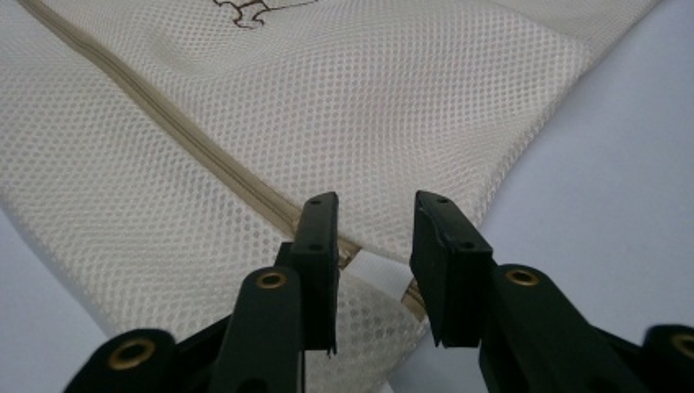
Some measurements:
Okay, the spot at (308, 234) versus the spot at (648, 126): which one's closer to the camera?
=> The spot at (308, 234), I think.
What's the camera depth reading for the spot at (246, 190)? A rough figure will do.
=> 5 inches, roughly.
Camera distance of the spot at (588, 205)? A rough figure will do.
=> It's about 7 inches away.
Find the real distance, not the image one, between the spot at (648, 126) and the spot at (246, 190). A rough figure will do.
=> Straight line: 9 inches.
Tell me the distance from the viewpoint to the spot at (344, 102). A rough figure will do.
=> 7 inches, roughly.
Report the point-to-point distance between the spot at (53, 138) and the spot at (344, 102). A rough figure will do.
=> The distance is about 5 inches.
